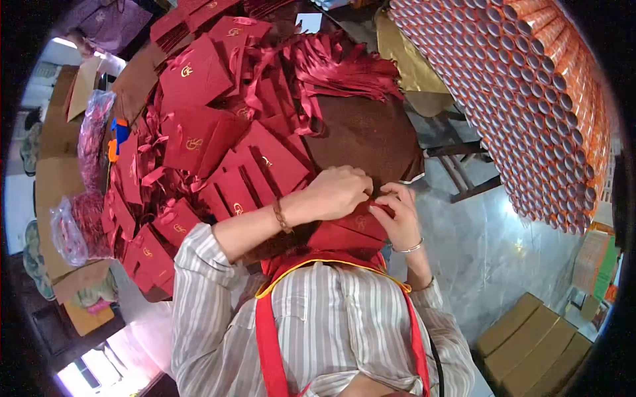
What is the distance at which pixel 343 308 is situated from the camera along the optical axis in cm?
19.3

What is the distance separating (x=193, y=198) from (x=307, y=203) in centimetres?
29.4

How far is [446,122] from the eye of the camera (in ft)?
2.82

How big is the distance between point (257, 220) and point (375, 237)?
0.23 m

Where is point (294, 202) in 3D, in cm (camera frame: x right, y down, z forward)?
(-3.0, 0.2, 25.5)

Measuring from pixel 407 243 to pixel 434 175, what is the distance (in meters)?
0.69

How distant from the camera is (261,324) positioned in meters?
0.18

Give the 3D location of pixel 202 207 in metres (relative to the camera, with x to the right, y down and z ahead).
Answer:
(-0.257, 0.013, 0.401)

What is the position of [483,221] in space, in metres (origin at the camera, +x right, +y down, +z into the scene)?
(0.916, 0.113, 0.852)

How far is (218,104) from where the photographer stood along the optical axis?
11.53 inches

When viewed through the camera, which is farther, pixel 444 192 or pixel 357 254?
pixel 444 192

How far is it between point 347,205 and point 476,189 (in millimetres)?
739

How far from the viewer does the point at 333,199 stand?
263 millimetres

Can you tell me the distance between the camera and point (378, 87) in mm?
356

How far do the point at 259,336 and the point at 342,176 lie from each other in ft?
0.73

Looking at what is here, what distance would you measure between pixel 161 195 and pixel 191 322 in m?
0.34

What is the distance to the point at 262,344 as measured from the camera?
0.16 m

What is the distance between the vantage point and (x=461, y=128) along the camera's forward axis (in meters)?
0.83

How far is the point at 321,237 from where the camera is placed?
0.38 m
